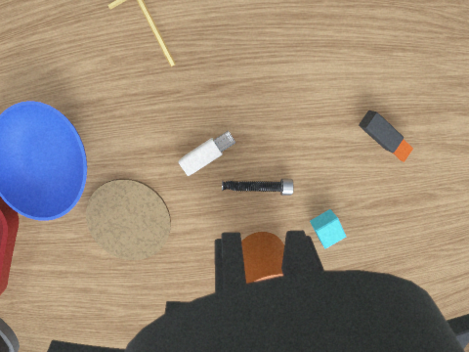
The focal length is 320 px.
Say how far the tool tip is from the coaster at column 128, row 219.
1: 0.22 meters
2: 0.41 meters
Answer: 1
Say how far the tool tip is from the bowl at column 36, row 160.
1: 0.26 meters
2: 0.13 meters
Answer: 1
Say how far the tool tip is from the plug at column 205, row 153.
1: 0.17 meters
2: 0.70 meters
3: 0.35 meters
Answer: 1
